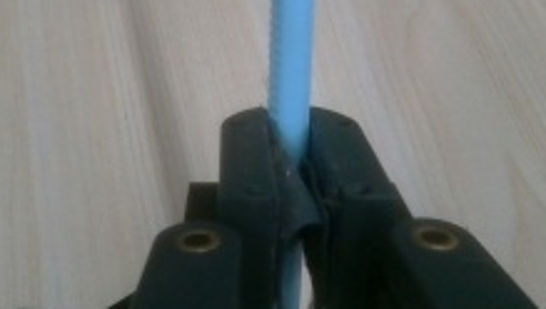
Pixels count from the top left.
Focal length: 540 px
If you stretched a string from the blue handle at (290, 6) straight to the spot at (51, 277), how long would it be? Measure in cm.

11.3 cm.

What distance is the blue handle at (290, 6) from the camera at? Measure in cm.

8.7 cm.

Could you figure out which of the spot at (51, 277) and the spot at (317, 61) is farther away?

The spot at (317, 61).

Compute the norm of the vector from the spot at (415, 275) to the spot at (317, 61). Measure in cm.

13.6 cm.

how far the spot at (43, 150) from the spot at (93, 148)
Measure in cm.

1.6 cm.

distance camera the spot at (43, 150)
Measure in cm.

16.9 cm.

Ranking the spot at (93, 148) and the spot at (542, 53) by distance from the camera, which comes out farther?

The spot at (542, 53).

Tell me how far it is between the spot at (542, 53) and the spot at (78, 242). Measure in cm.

17.4 cm.

